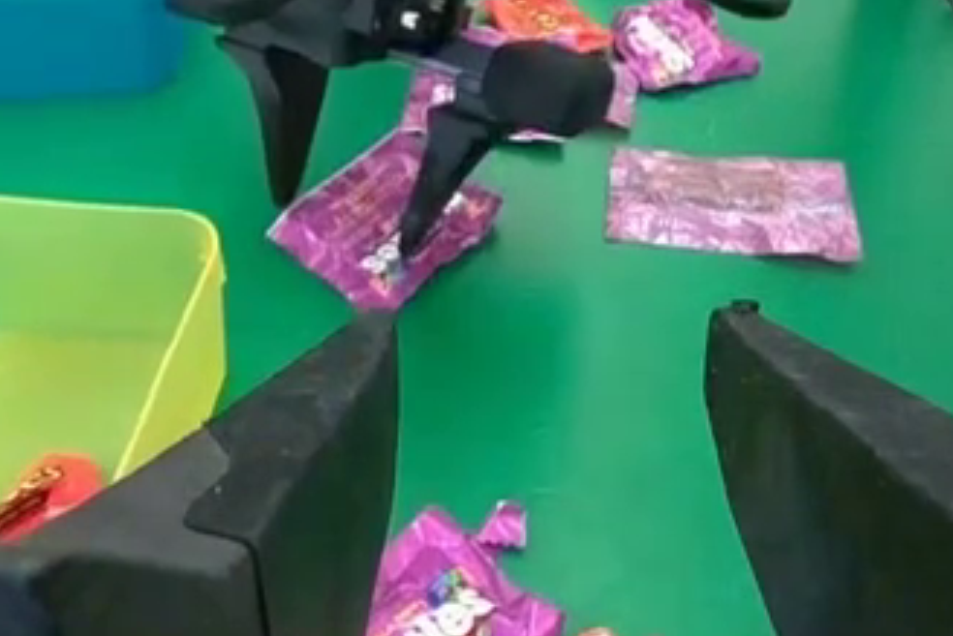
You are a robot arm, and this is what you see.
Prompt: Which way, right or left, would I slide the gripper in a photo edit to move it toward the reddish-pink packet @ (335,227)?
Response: left

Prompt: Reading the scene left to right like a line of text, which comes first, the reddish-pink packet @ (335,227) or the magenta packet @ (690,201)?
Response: the reddish-pink packet

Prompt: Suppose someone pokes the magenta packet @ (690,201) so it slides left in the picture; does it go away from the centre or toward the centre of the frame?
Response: toward the centre

